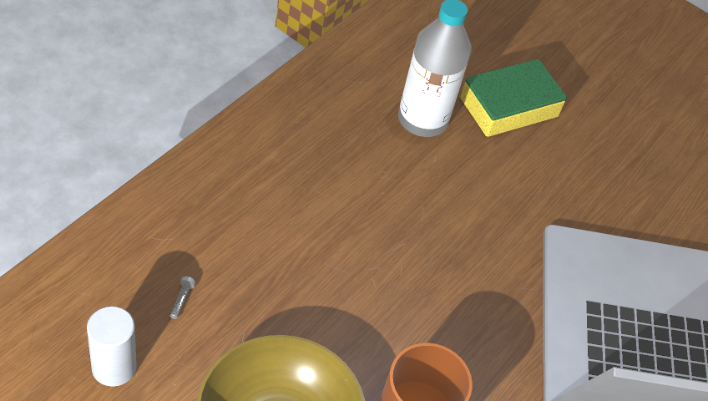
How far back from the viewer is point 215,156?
1.256m

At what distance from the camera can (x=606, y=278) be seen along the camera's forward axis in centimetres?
121.3

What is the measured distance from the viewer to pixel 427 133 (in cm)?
131.5

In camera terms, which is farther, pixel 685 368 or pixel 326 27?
pixel 326 27

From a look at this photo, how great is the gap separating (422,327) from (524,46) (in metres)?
0.475

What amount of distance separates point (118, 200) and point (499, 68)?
0.503 metres

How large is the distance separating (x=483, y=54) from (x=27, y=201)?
1040 mm

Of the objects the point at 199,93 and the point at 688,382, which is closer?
the point at 688,382

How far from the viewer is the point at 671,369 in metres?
1.150

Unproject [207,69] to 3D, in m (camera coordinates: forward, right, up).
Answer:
(2.331, -0.318, 0.284)

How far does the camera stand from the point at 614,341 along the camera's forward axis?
1162 mm

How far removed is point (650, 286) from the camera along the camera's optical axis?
1215mm

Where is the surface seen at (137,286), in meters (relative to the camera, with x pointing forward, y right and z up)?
(1.136, -0.229, -0.091)

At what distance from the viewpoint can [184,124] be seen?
2230 millimetres

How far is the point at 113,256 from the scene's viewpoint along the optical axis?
115.4 centimetres

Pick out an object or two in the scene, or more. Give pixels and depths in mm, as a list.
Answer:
- bottle [436, 72]: 1231 mm
- sponge [513, 97]: 1330 mm

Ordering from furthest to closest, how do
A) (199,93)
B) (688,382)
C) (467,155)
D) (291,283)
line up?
(199,93), (467,155), (291,283), (688,382)

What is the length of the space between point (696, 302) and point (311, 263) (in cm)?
43.7
